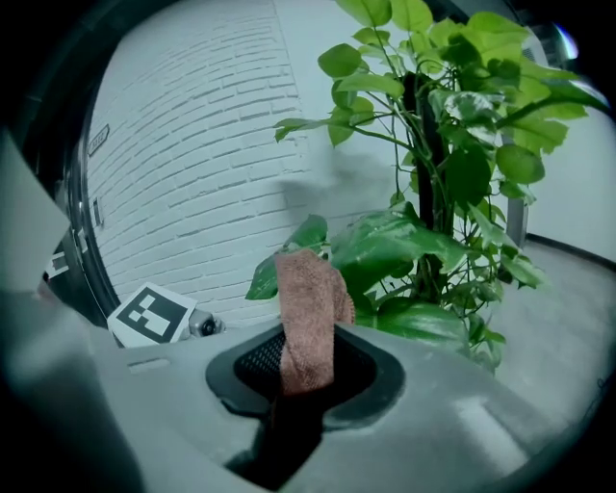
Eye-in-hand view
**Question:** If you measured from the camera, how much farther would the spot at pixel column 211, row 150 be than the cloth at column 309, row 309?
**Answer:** I'd say 335 mm.

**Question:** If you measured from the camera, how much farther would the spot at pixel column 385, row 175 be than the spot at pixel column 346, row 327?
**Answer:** I'd say 447 mm.

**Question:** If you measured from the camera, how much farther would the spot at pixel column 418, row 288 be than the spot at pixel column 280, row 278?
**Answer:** I'd say 189 mm.

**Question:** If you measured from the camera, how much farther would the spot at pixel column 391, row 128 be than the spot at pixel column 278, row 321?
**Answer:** I'd say 381 mm.

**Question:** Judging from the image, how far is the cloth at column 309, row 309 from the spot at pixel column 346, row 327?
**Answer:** The distance is about 26 mm.

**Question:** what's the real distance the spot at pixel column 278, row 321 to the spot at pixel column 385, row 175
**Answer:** 654 mm

